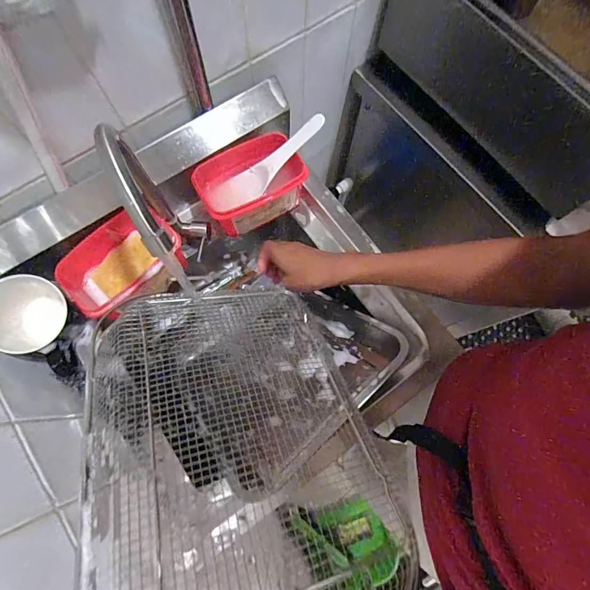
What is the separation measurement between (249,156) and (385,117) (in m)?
0.365

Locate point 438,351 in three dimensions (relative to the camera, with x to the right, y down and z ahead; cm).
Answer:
(22.4, 8.9, 54.3)

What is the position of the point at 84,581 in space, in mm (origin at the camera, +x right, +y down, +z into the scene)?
(-149, 202, 246)

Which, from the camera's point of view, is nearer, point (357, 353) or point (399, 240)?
point (357, 353)

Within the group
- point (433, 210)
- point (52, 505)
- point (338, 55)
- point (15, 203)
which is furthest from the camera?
point (433, 210)

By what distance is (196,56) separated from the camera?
1.430 ft

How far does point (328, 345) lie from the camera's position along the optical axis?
585mm

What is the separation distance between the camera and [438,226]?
93.2cm

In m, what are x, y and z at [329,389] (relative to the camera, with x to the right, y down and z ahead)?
(0.052, 0.141, 0.521)

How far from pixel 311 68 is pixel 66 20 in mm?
412

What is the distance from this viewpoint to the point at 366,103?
0.723m

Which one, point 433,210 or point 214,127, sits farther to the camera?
point 433,210

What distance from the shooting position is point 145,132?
19.77 inches

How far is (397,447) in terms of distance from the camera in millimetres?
473

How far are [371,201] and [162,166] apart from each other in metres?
0.591

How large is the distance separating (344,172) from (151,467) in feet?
2.663

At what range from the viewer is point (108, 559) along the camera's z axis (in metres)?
0.232

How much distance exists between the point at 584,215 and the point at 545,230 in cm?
5.1

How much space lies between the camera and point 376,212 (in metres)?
0.958

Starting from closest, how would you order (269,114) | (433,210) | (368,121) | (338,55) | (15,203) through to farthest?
(15,203) → (269,114) → (338,55) → (368,121) → (433,210)

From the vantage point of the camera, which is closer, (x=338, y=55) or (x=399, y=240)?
(x=338, y=55)

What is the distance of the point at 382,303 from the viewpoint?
1.788ft

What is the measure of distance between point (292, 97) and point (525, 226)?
0.479 meters
